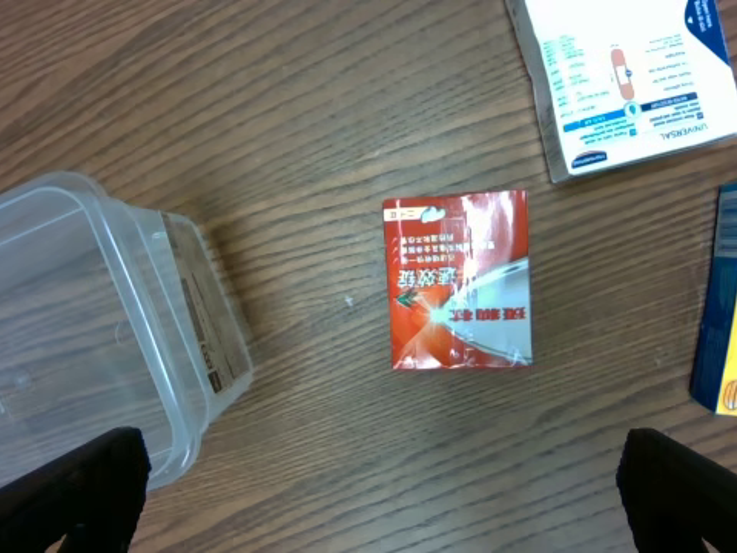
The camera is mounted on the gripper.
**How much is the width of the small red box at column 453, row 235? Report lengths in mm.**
68 mm

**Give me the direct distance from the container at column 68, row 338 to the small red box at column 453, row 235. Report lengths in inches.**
9.7 in

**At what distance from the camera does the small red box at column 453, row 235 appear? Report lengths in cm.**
24.4 cm

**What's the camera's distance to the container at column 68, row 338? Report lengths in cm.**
31.0 cm

